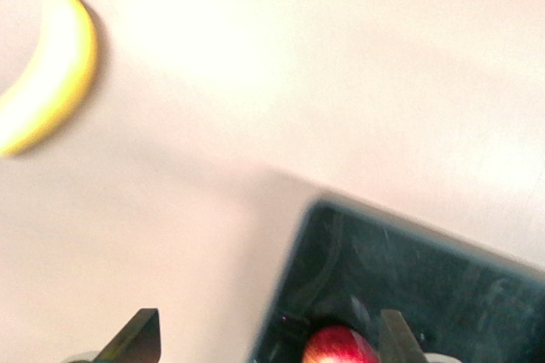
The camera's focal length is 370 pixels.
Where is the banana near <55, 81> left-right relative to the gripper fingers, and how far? I'd say 214 mm left.
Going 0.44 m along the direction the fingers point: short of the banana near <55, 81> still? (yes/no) No.
